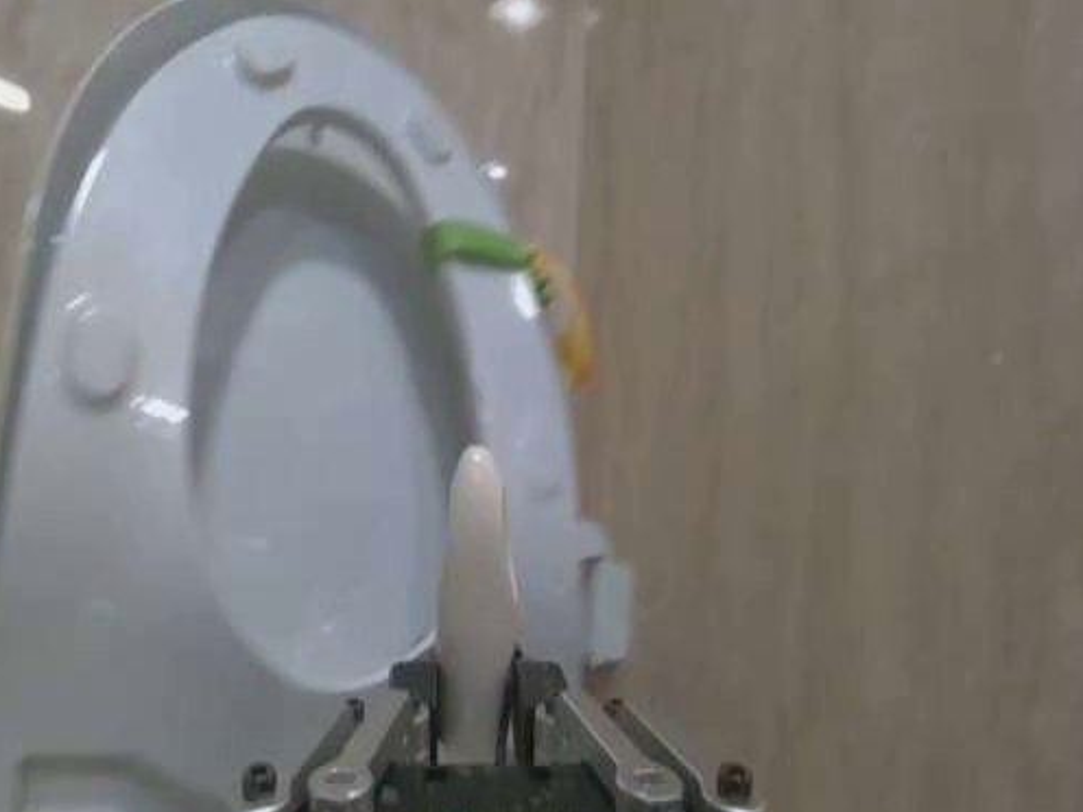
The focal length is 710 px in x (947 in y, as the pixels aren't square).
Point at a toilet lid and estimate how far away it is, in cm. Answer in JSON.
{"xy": [143, 647], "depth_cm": 38.2}
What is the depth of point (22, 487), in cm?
35.2
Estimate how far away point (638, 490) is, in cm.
90.5
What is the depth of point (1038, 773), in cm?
52.5
